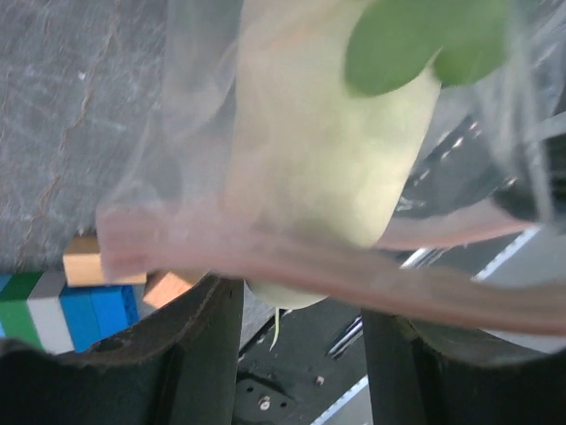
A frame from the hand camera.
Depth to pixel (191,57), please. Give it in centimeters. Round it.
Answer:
The depth is 25 cm.
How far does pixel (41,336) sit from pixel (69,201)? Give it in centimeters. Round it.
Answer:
roughly 9 cm
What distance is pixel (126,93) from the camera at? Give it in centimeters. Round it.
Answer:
Roughly 26 cm.
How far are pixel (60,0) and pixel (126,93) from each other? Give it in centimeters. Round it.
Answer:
~6 cm
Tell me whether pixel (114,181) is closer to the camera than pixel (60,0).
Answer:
no
